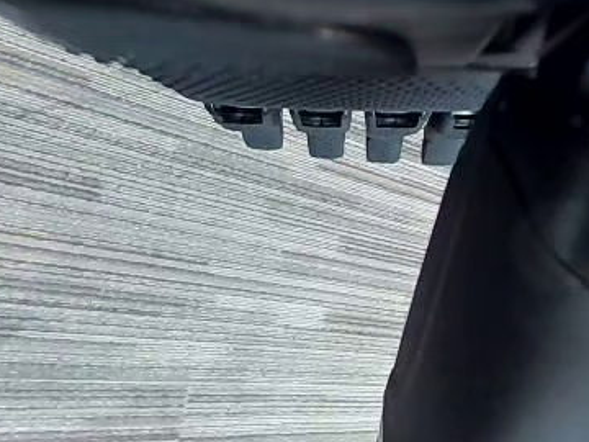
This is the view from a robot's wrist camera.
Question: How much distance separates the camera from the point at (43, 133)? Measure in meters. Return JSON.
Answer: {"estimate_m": 0.553}

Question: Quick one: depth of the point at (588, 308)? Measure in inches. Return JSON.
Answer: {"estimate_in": 1.7}

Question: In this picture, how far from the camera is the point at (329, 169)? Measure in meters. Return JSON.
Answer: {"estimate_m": 0.705}

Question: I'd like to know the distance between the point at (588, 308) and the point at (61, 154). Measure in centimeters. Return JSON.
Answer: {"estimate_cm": 59.2}

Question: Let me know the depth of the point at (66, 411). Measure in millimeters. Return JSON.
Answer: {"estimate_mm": 590}

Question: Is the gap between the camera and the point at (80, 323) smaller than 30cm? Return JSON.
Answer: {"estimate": false}

